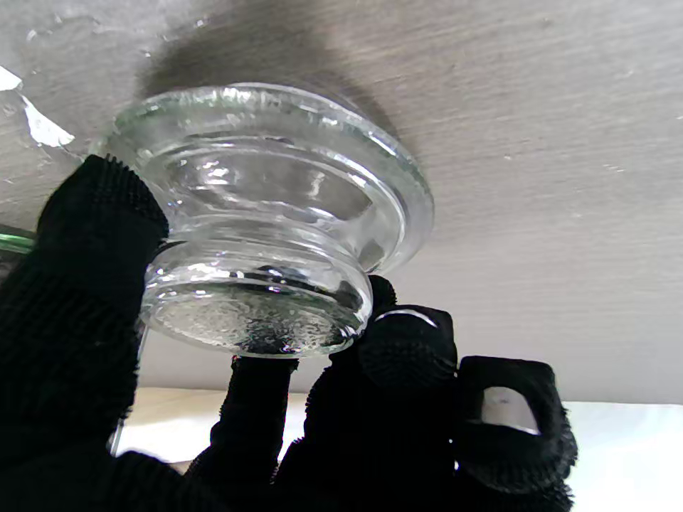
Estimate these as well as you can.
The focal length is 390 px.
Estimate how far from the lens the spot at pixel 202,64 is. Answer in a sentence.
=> The camera is separated from the spot at pixel 202,64 by 9.0 centimetres.
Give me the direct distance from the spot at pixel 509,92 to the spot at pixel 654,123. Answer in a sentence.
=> As the crow flies, the spot at pixel 509,92 to the spot at pixel 654,123 is 3.8 centimetres.
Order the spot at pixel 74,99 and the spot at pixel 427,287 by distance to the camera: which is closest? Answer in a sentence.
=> In this photo, of the spot at pixel 74,99 and the spot at pixel 427,287, the one closer to the camera is the spot at pixel 74,99.
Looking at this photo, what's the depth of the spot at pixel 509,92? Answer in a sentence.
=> The camera is separated from the spot at pixel 509,92 by 9.5 centimetres.
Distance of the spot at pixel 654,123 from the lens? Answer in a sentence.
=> In this image, the depth of the spot at pixel 654,123 is roughly 10.1 centimetres.
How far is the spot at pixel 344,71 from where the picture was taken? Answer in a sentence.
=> The distance from the camera to the spot at pixel 344,71 is 9.1 centimetres.
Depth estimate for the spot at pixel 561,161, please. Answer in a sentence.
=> In camera coordinates, the spot at pixel 561,161 has a depth of 11.4 centimetres.
